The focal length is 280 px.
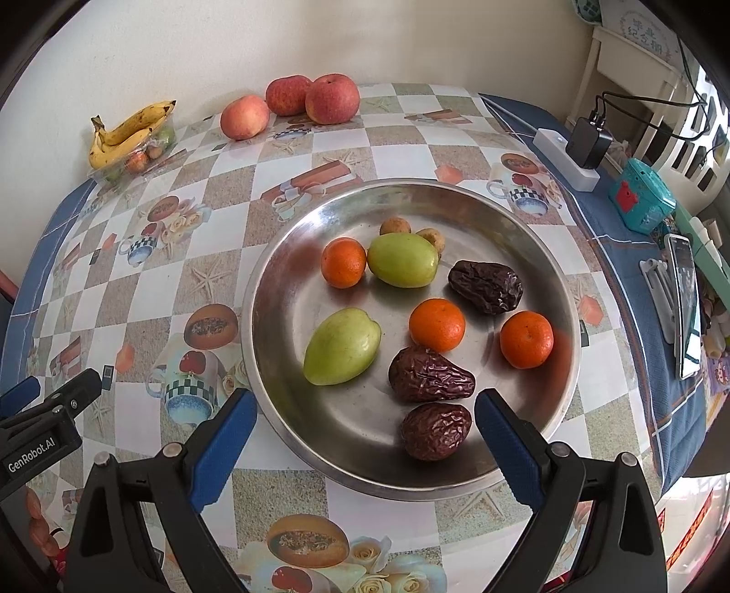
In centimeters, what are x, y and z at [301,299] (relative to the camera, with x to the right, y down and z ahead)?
(-4.7, -1.0, 20.5)

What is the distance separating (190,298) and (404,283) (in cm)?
18.3

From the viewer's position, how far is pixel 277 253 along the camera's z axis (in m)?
0.19

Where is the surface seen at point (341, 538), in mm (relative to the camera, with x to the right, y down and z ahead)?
(-14, 141, 133)

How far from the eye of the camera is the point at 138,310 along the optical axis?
0.695 ft

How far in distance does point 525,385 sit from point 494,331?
47mm

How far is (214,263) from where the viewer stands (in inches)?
9.04

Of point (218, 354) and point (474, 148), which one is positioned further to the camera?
point (474, 148)

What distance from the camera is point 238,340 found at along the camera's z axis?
19.7cm

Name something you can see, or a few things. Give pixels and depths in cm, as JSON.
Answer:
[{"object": "checkered tablecloth", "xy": [219, 256], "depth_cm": 23.3}, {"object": "green fruit", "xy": [403, 259], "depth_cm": 18.3}, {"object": "round metal plate", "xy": [543, 283], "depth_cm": 18.6}]

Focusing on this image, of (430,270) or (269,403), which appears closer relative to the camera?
(269,403)

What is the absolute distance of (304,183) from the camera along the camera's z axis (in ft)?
0.86

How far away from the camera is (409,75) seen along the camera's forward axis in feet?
1.22

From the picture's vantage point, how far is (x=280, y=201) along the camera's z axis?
25.4cm

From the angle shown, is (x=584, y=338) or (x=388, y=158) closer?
(x=584, y=338)

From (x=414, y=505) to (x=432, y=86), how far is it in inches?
22.59

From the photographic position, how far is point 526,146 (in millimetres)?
305

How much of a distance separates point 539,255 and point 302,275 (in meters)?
0.19
